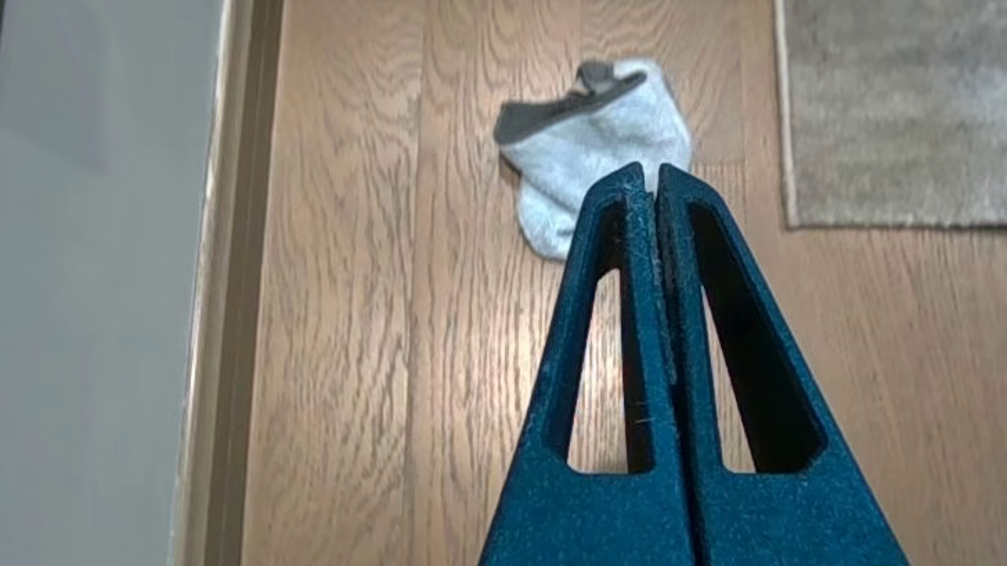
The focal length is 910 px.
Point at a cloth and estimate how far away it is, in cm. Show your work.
Position in the image: (585, 140)
Endpoints: (519, 190), (676, 105)
Span in pixels = sqrt((676 - 519)**2 + (190 - 105)**2) = 179 px
Actual span ~ 13.1 cm
Depth = focal length * actual span / span in pixels = 910 * 13.1 / 179 = 66.6 cm
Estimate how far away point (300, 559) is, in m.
0.65
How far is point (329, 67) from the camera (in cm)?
71.7
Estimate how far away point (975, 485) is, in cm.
65.1
